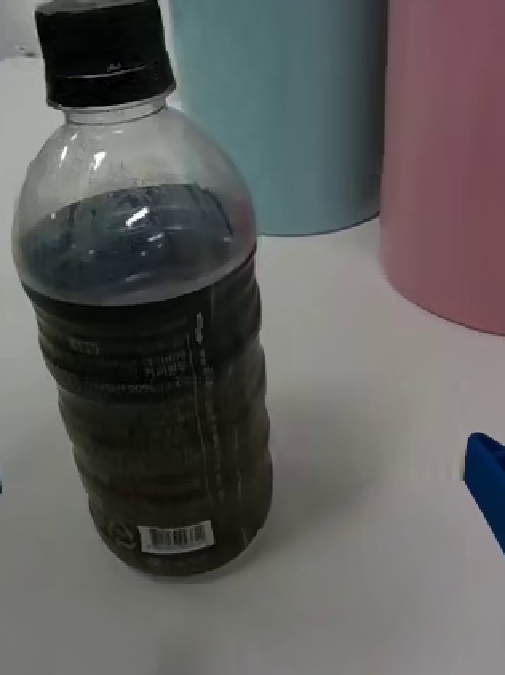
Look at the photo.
How far does the bottle at (147, 295) lie from the point of view of this shot? 15.4 centimetres.
Depth reading at the surface at (197, 592)? 22.2 centimetres.
For the log: distance between the bottle at (147, 295) and the surface at (7, 663)? 13.6 centimetres.
Let me check the distance from the surface at (32, 199) to the surface at (291, 408). 16.5 centimetres.
Which is nearer in depth, the surface at (32, 199) or the surface at (7, 663)? The surface at (32, 199).
Give the depth of the surface at (168, 133) relative to the camera. 15.4 centimetres.
